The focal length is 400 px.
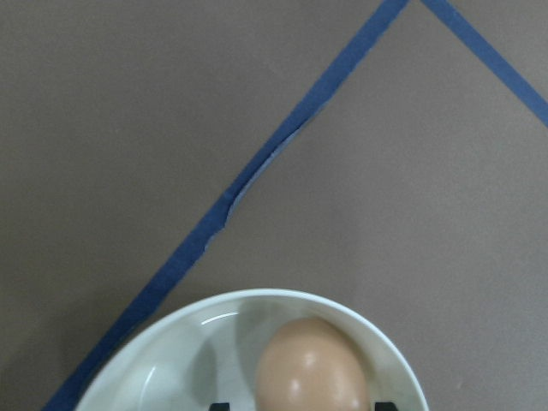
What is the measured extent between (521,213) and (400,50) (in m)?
0.102

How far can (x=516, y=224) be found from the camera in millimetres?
200

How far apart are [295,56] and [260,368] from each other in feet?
0.439

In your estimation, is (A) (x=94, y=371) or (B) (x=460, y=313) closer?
(A) (x=94, y=371)

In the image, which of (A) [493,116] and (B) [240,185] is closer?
(B) [240,185]

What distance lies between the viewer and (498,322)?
0.197 meters

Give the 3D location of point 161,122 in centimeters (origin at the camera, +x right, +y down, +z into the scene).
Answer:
(-4.8, -3.6, 16.8)

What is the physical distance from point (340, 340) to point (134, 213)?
0.325 feet

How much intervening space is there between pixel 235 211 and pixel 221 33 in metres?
0.078

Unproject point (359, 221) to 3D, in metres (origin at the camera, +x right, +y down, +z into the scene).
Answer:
(0.039, 0.006, 0.184)

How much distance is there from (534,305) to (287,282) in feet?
0.426

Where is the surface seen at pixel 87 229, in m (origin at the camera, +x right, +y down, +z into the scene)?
(-0.075, 0.009, 0.161)

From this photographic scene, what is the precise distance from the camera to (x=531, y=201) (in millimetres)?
202

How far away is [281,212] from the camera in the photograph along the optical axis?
177 mm

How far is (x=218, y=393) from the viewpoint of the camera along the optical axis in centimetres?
16.7

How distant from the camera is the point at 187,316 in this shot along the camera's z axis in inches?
6.41

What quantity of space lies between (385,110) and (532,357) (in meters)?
0.145

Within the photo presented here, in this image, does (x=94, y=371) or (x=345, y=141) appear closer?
(x=94, y=371)

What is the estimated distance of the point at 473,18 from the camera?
0.197m

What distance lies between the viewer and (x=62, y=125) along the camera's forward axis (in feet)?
0.525

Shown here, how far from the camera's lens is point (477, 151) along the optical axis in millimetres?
196
